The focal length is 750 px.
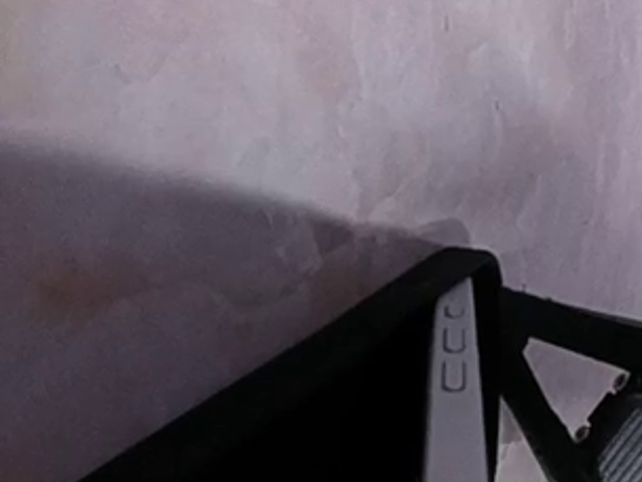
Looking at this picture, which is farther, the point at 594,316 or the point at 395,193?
the point at 594,316

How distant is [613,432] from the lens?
118mm

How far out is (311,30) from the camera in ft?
0.383

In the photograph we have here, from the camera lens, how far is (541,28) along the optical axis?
20.9cm

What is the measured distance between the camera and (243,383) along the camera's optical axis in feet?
0.370

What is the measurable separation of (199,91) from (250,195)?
0.019 m

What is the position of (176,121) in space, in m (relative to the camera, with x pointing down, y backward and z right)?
(-0.016, -0.096, -0.019)

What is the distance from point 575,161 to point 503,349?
11.1 centimetres

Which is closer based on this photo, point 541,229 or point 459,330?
point 459,330

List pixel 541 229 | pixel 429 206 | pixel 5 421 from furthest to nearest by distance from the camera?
pixel 541 229, pixel 429 206, pixel 5 421

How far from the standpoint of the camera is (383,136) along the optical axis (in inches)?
5.52

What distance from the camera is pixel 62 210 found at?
82mm

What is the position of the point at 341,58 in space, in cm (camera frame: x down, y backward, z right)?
(-3.1, -12.4, 0.3)

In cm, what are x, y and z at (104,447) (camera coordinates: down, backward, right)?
(2.5, -9.1, -2.8)

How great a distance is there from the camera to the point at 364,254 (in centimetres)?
14.1

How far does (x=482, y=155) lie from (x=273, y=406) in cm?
9.9

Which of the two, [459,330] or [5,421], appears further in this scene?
[459,330]

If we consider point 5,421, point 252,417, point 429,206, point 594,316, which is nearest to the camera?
point 5,421

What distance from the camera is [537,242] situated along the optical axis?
0.231 meters

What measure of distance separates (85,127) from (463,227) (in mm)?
115

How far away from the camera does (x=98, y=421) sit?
0.090m

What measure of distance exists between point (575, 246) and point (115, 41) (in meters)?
0.228
